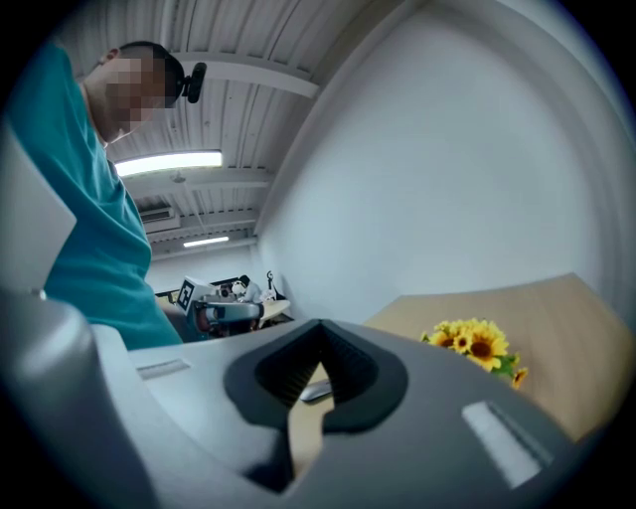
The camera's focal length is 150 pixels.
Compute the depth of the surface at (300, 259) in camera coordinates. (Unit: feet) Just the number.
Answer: 7.2
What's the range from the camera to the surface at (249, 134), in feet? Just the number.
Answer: 5.3
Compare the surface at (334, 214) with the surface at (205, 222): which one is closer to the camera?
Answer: surface at (334, 214)
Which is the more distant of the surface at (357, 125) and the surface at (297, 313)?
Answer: surface at (297, 313)
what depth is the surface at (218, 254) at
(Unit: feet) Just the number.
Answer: 14.4
